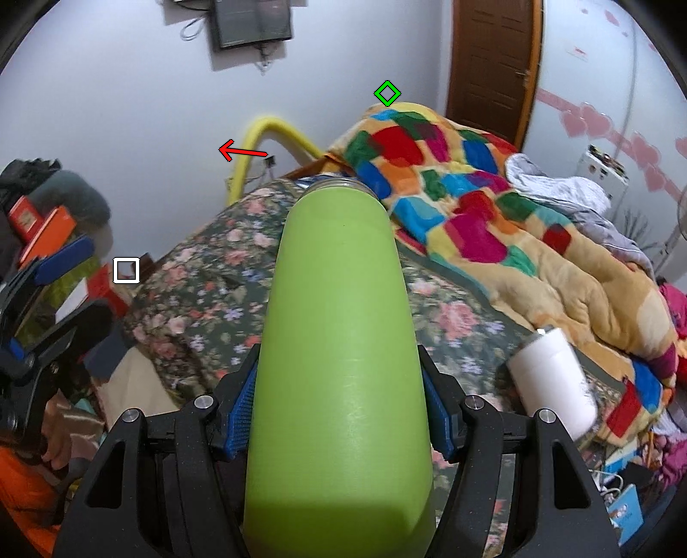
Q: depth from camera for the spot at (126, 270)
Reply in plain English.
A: It's roughly 41.2 inches from the lens.
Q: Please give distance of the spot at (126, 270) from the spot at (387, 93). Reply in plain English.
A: Around 84.0 inches, point to point.
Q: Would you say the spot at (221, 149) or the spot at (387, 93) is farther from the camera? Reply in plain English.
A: The farther one is the spot at (387, 93).
